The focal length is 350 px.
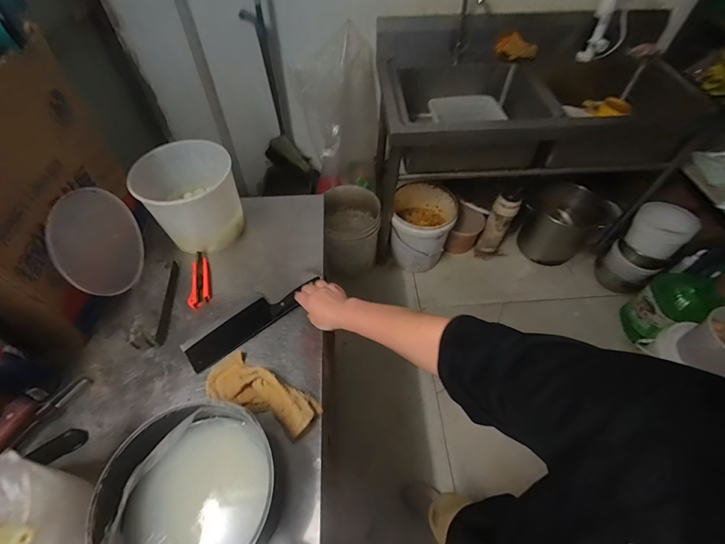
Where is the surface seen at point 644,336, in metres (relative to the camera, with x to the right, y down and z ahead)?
(1.148, 0.263, 1.423)

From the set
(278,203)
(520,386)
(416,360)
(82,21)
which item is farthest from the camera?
(82,21)

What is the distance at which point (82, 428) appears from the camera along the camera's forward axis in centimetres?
60.4

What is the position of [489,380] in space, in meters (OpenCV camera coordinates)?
(0.124, 0.106, 0.341)

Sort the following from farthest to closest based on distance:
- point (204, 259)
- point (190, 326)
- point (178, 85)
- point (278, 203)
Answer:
point (178, 85) > point (278, 203) > point (204, 259) > point (190, 326)

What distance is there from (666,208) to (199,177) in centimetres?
173.9

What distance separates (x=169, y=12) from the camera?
123.8 centimetres

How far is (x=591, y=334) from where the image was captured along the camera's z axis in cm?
173.8

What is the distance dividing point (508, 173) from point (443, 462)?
1.089m

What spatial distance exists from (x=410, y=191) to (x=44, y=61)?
4.382 feet

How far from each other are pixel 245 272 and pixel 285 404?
347 mm

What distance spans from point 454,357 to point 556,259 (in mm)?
1621

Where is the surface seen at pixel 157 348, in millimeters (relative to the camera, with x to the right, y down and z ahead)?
(-404, 151, 689)

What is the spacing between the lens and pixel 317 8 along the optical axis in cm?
136.6

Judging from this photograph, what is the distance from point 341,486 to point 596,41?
6.032 feet

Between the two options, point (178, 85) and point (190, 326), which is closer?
point (190, 326)

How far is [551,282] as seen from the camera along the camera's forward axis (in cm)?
179.3

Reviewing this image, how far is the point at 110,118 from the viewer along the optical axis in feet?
4.437

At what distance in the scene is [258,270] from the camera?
0.832 m

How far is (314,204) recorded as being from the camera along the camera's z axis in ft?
3.008

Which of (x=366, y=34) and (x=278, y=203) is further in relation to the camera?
(x=366, y=34)

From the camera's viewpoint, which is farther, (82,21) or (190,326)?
(82,21)

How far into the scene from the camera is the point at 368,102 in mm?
1646
